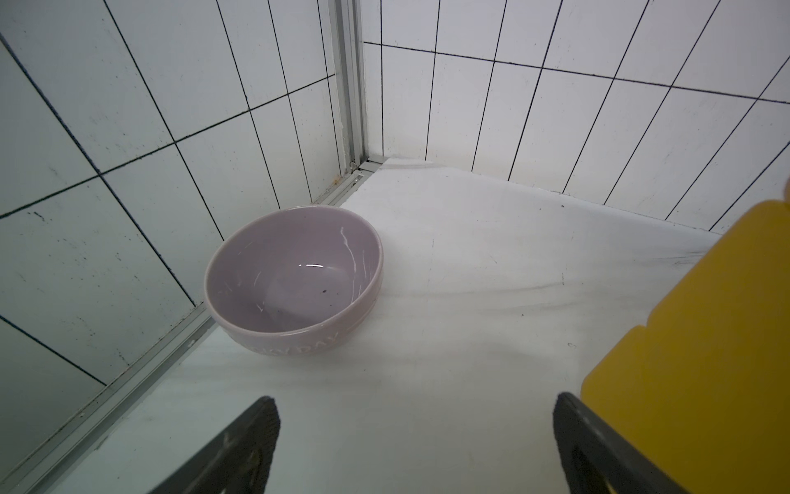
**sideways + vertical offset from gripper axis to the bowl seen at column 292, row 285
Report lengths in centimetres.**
10 centimeters to the left, 4 centimeters down

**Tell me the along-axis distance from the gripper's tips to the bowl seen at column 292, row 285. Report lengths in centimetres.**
Approximately 13 centimeters

